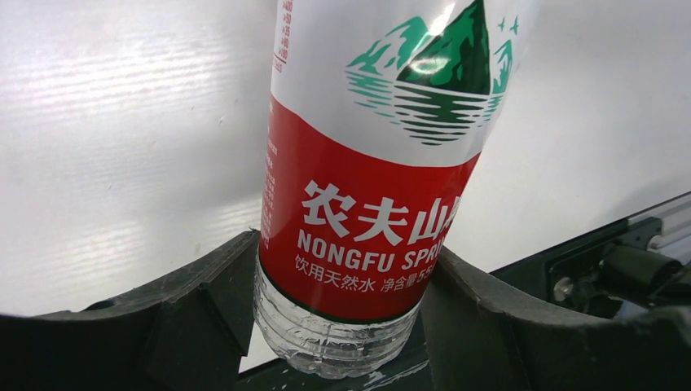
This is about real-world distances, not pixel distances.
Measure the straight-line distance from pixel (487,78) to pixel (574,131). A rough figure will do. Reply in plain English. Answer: Straight-line distance, pixel (487,78) to pixel (574,131): 37 centimeters.
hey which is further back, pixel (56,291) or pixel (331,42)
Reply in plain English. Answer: Between pixel (56,291) and pixel (331,42), the one lying at greater depth is pixel (56,291).
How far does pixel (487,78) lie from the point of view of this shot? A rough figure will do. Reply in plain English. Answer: The z-distance from the camera to pixel (487,78) is 7 centimeters.
